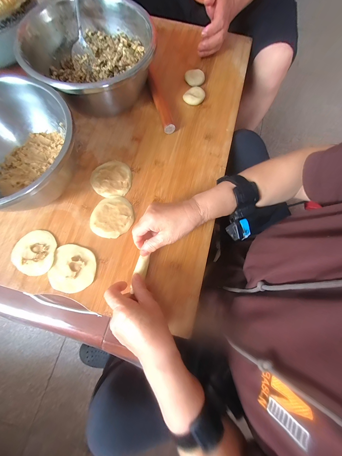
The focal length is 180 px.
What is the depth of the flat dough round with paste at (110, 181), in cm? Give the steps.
Edge pixels: (90, 179), (132, 179)
Physical size ≈ 8.4 cm
Size in the image = 132 − 90 = 42 px
Distance = focal length × physical size / size in the image = 180 × 8.4 / 42 = 36.0 cm
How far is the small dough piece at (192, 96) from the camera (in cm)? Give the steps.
Edge pixels: (182, 96), (205, 96)
Physical size ≈ 5.2 cm
Size in the image = 205 − 182 = 23 px
Distance = focal length × physical size / size in the image = 180 × 5.2 / 23 = 40.7 cm
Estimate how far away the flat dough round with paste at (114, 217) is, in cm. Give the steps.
Edge pixels: (90, 217), (134, 217)
Physical size ≈ 8.4 cm
Size in the image = 134 − 90 = 44 px
Distance = focal length × physical size / size in the image = 180 × 8.4 / 44 = 34.4 cm
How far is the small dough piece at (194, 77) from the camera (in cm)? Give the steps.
Edge pixels: (184, 77), (205, 77)
Physical size ≈ 5.0 cm
Size in the image = 205 − 184 = 21 px
Distance = focal length × physical size / size in the image = 180 × 5.0 / 21 = 42.9 cm
